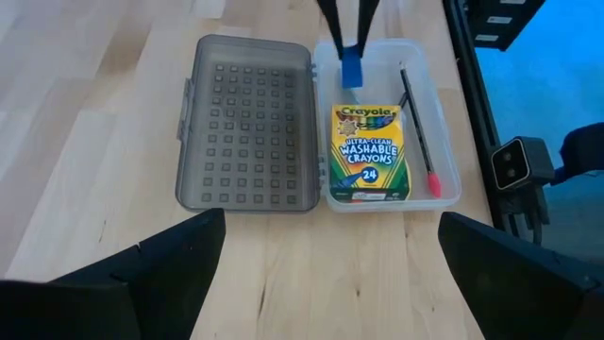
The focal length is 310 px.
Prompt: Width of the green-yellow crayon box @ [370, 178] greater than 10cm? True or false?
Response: false

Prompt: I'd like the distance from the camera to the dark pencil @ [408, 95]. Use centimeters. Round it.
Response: 37cm

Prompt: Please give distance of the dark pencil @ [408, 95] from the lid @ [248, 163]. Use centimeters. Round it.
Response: 21cm

